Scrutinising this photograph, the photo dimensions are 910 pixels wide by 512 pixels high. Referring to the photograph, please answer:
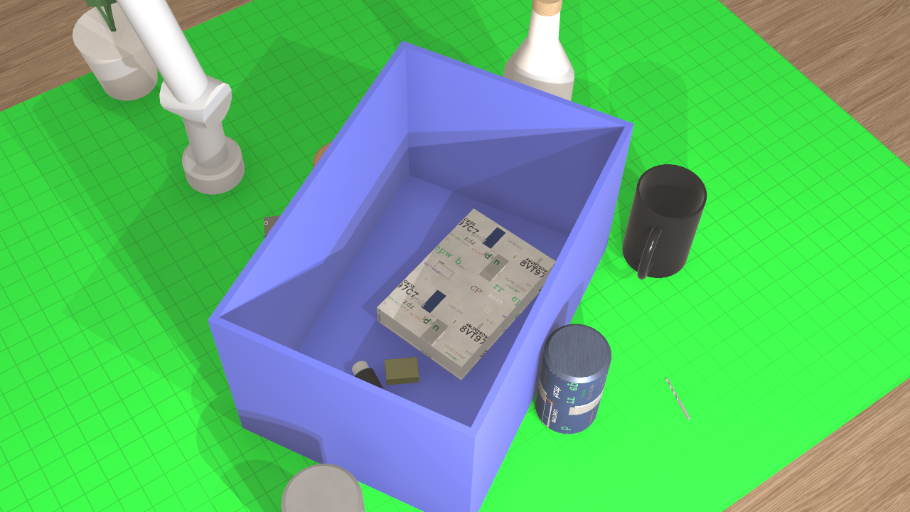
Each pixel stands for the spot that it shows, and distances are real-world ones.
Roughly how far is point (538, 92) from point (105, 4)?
0.516 metres

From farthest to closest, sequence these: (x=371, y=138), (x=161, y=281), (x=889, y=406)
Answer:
1. (x=889, y=406)
2. (x=161, y=281)
3. (x=371, y=138)

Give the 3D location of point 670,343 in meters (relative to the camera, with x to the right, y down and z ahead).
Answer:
(0.237, 0.097, 1.246)

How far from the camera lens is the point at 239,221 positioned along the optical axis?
4.363 ft

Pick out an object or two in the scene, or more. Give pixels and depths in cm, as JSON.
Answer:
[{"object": "block", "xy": [402, 370], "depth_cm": 120.4}]

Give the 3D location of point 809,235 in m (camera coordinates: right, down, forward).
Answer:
(0.416, -0.024, 1.331)

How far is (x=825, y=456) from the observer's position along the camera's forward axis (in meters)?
2.084

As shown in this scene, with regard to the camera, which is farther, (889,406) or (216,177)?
(889,406)

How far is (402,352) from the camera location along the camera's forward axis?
123.2cm

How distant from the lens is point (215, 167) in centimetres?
132.9

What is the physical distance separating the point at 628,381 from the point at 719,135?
37.4 cm

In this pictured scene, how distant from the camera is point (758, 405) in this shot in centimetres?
120.6

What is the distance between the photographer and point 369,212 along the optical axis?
1.281 m

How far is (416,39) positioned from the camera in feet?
4.918

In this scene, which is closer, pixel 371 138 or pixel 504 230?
pixel 371 138

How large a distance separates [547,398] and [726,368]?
22.2 cm

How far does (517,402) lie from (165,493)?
36.8cm

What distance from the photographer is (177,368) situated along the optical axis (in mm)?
1220
